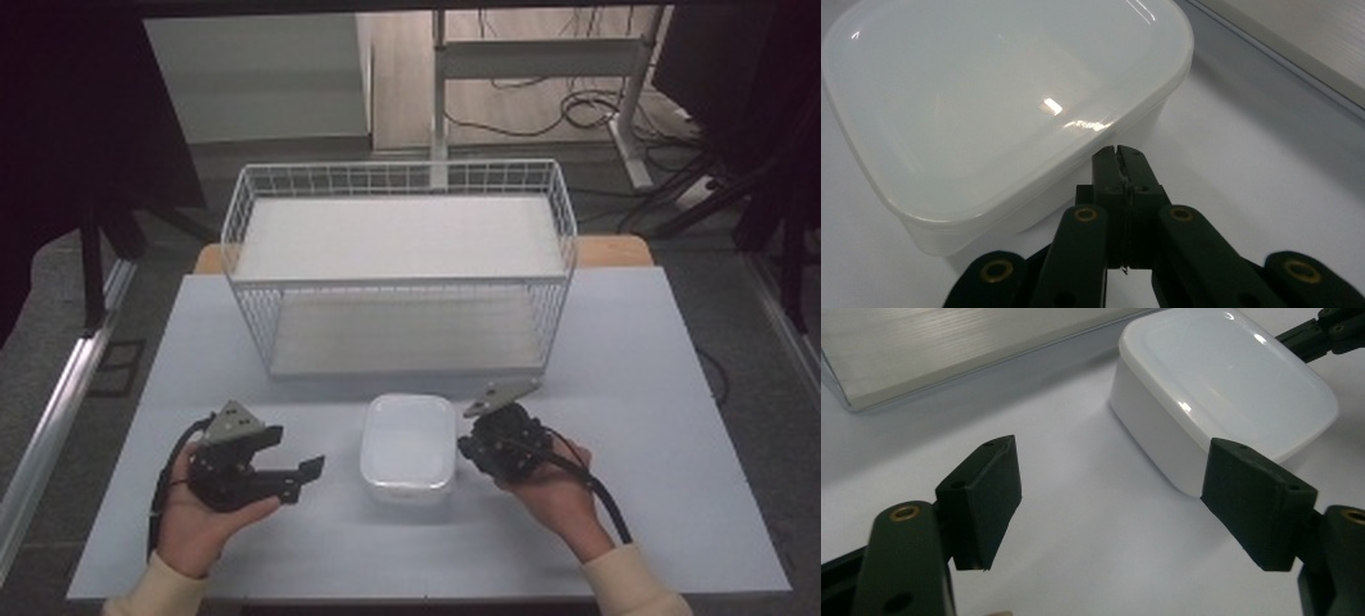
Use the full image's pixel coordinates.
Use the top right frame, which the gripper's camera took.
Depth reading at point column 1318, row 74? Roughly 155 mm from the viewpoint.
Using depth, how far is point column 1299, row 183 from point column 1276, row 159? Somewhere around 16 mm.
At what distance from the camera does point column 1299, row 183 appear? 145 mm or so.
what depth is point column 1263, row 173 at That's 148 mm.
What's the depth of point column 1167, row 134 in this frame? I'd estimate 158 mm.
Tell me whether point column 1276, row 159 is closer to the camera than point column 1207, row 44. True or false? True
